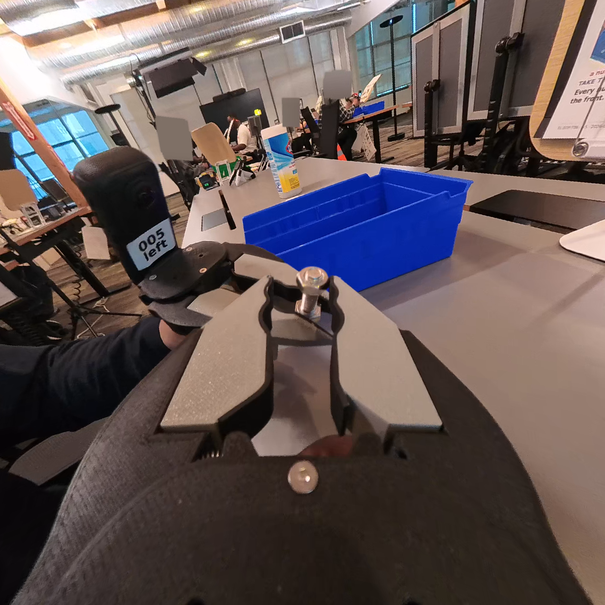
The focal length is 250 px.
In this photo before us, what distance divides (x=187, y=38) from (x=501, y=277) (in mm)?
6591

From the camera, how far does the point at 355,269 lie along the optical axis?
1.094 ft

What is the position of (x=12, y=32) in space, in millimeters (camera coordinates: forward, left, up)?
(3484, 3981, 3704)

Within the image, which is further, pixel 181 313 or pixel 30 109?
pixel 30 109

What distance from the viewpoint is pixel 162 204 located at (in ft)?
0.615

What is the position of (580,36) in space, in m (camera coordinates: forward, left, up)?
(0.240, -0.263, 0.252)

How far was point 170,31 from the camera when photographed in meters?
4.190

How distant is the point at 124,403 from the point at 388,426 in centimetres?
6.9

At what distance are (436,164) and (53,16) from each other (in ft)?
15.658

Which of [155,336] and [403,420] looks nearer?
[403,420]

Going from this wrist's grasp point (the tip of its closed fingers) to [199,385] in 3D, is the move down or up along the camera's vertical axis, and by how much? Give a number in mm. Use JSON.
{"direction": "down", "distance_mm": 38}

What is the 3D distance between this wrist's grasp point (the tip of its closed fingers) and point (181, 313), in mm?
88

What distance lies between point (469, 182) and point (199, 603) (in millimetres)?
392

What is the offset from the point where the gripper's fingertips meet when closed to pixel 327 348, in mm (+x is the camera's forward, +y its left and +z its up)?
(140, -29, -68)

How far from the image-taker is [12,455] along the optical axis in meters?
0.588

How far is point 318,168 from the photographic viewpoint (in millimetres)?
1201

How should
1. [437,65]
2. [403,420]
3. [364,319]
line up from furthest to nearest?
[437,65] > [364,319] > [403,420]

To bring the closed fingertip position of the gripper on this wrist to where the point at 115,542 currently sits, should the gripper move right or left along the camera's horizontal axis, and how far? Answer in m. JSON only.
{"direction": "left", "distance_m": 0.030}

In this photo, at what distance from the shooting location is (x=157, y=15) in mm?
4004

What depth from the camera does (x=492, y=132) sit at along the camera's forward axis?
2.266ft

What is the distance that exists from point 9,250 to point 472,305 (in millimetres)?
2254

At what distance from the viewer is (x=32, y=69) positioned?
3922 mm

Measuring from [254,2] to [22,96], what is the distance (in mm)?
3928

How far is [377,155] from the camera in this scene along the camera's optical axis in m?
4.046

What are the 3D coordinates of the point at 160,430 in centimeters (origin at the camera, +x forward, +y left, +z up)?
(6.2, 3.4, -3.1)

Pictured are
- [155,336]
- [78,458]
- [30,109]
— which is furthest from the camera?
[30,109]

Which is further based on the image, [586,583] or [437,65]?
[437,65]
